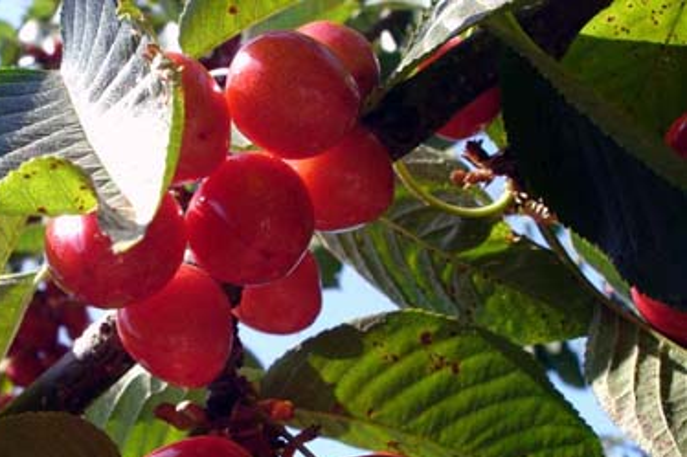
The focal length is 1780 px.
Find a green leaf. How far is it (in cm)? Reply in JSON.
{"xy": [445, 402], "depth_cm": 29.2}
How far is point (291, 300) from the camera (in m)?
0.292
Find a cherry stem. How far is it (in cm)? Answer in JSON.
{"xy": [449, 206], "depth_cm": 31.5}
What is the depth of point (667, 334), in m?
0.300
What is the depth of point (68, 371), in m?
0.304
